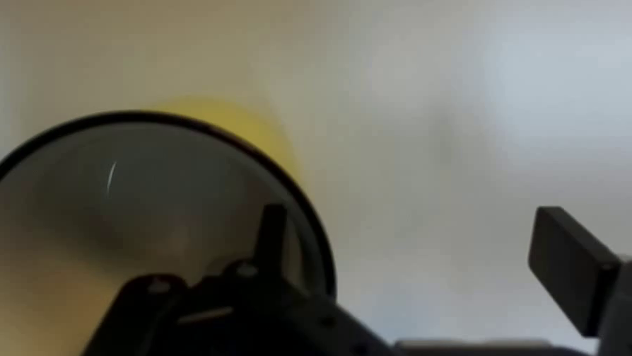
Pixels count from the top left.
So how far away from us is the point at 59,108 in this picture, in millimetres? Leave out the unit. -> 197
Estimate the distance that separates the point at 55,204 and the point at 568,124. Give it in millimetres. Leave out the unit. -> 196
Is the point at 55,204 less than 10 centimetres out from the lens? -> No
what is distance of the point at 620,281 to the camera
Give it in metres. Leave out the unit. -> 0.115
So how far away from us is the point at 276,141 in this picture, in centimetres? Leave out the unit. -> 20.5
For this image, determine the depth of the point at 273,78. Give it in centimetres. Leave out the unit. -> 19.9
